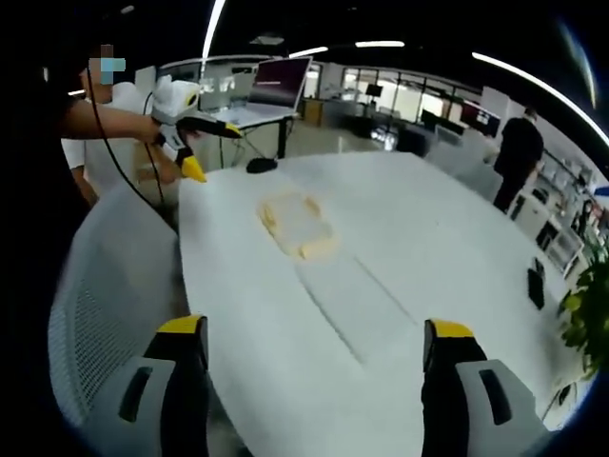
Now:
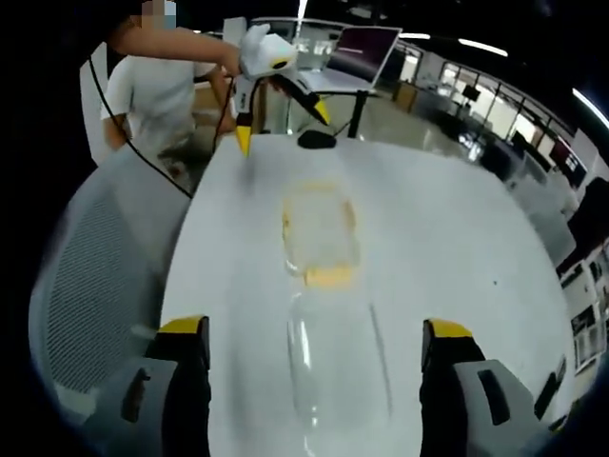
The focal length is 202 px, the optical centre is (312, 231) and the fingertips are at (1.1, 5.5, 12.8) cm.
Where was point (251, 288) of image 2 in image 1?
[263, 274]
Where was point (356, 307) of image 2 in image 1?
[345, 263]
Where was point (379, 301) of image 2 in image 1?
[362, 256]
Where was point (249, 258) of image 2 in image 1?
[251, 255]
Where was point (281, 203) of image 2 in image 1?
[256, 212]
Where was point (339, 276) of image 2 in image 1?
[324, 247]
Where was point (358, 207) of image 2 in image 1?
[317, 200]
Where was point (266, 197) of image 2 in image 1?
[241, 212]
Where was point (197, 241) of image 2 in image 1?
[200, 257]
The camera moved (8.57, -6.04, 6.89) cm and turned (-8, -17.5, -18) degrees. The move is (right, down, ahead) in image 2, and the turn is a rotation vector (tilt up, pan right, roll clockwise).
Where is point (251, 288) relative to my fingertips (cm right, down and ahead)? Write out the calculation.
In image 1: (263, 274)
Lens distortion: small
With the camera's turn undone = (263, 274) rotated by (8, 17.5, 18) degrees = (319, 238)
Parallax in x = 319 − 251 = 68 px
Pixels from centre = 319 − 312 = 7 px
Depth = (focal length × move right − pixels from centre × move ahead) / parallax = (202 × 8.57 − 7 × 6.89) / 68 = (1731.14 − 48.23) / 68 = 1682.91 / 68 = 24.7 cm
Right of the camera ≈ -7.9 cm
Down from the camera ≈ 7.5 cm
From the fingertips = (right, down, depth) − fingertips = (-7.9, 7.5, 24.7) − (1.1, 5.5, 12.8) = (-9.0, 2.0, 11.9) cm
Would the fingertips close on that exact spot? no
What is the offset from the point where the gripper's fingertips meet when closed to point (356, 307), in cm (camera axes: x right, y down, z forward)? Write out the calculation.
In image 1: (345, 263)
Lens distortion: too large to triangulate
Depth by eye ≈ 23.8 cm
Right of the camera ≈ 5.5 cm
Down from the camera ≈ 9.7 cm
From the fingertips = (right, down, depth) − fingertips = (5.5, 9.7, 23.8) − (1.1, 5.5, 12.8) = (4.4, 4.2, 11.0) cm
Would the fingertips close on that exact spot? no
